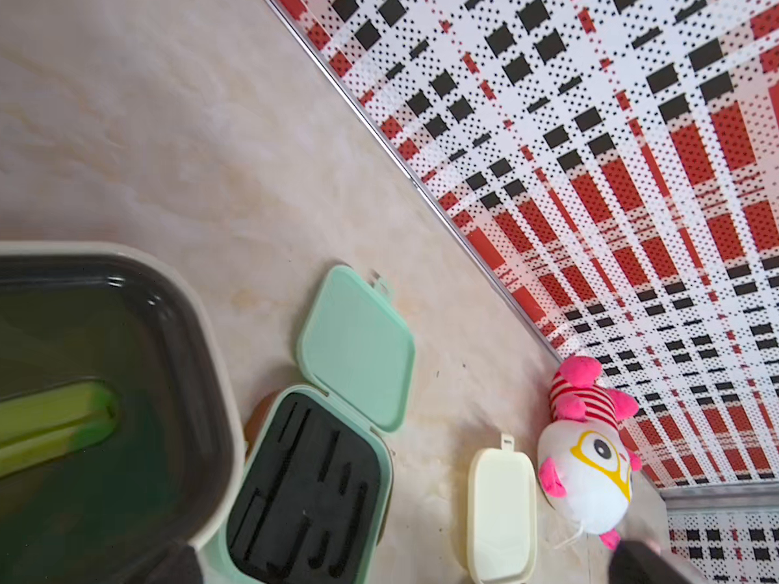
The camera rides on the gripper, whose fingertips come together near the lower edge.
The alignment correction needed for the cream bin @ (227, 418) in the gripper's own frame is 7.1 cm left and 2.8 cm down.
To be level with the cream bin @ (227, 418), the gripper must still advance 8.1 cm.
